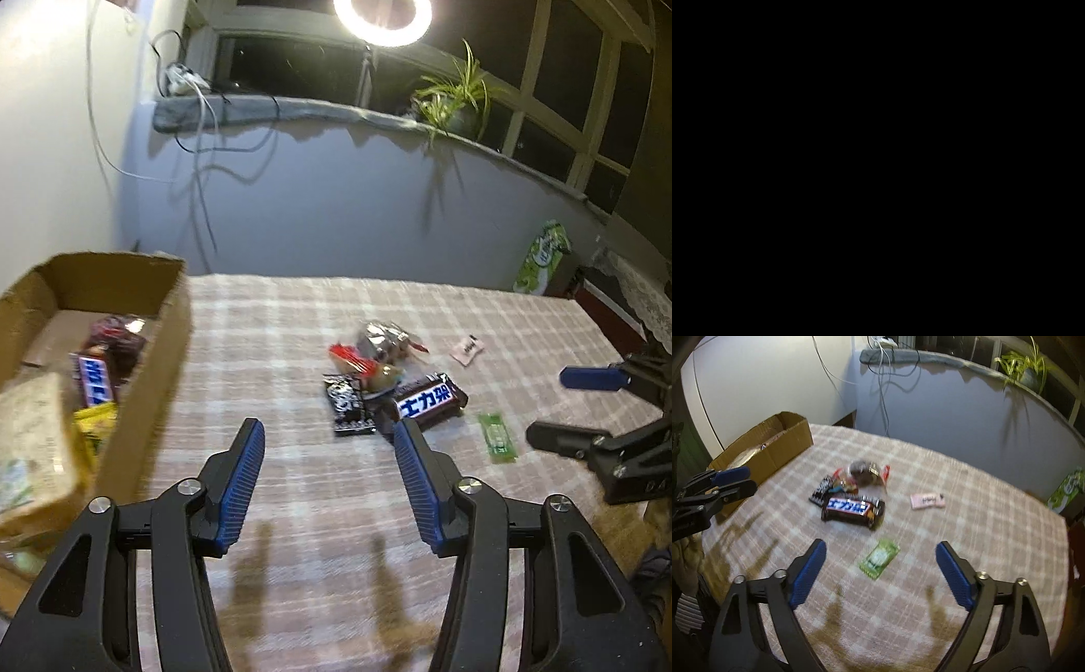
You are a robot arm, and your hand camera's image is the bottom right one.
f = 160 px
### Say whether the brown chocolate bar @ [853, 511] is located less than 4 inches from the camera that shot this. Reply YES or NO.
NO.

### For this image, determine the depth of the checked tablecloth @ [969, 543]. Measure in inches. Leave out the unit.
7.0

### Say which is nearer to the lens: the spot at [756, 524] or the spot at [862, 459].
spot at [756, 524]

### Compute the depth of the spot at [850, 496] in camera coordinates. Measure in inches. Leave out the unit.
7.9

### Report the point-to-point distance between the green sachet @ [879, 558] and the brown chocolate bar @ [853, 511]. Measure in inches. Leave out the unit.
2.6

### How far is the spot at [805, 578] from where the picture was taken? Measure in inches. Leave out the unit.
2.7

